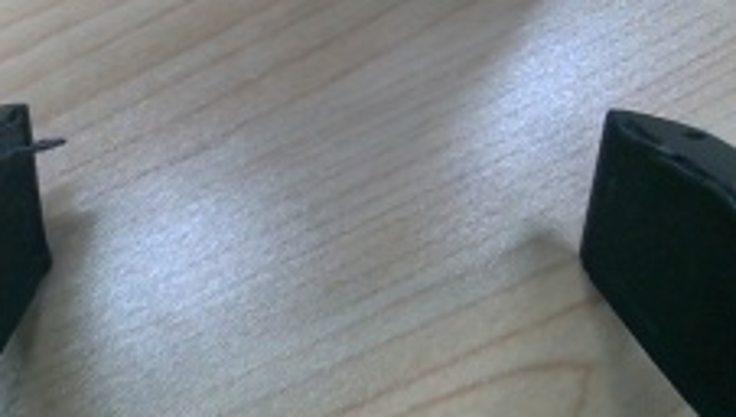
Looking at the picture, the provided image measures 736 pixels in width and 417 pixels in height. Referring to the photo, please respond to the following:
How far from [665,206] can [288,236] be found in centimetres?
5.0

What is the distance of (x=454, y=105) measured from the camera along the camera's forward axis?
0.118m

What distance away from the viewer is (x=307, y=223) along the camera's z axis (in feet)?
0.350

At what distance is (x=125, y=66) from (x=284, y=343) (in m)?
0.052

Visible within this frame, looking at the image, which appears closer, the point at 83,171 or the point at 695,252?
the point at 695,252

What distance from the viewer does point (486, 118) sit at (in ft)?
0.386

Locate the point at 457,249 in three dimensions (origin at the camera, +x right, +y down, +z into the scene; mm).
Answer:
(13, 6, 109)

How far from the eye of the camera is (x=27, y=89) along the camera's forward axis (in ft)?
0.352

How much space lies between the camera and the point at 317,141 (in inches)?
4.40

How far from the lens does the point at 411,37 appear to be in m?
0.121

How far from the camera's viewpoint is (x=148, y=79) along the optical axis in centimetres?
11.1

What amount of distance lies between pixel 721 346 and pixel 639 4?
2.97 inches

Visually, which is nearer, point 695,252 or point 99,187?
point 695,252

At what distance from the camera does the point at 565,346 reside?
4.17 inches

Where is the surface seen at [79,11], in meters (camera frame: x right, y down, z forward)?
(-0.049, -0.034, 0.114)

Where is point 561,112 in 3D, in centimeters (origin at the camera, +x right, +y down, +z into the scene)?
(3.1, -1.6, 12.0)

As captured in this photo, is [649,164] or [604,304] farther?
[604,304]

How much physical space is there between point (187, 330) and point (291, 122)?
0.037 meters

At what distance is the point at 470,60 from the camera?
122 mm

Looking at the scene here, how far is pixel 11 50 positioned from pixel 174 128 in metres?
0.031
